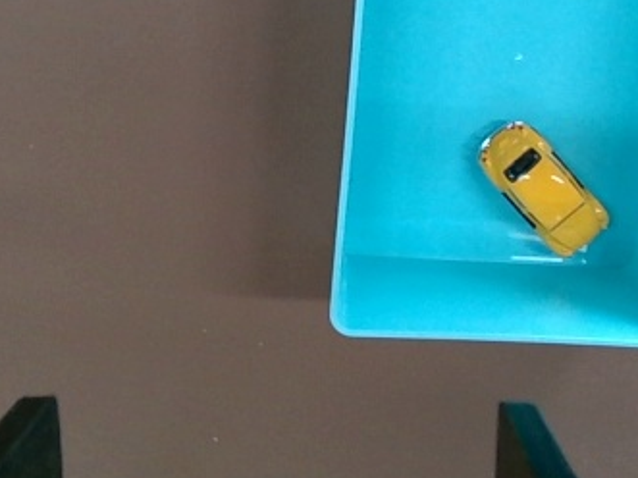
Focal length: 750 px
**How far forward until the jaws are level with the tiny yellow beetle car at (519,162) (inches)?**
Estimated 13.4in.

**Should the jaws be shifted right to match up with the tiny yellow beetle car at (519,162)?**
yes

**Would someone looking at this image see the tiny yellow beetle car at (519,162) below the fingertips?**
No.

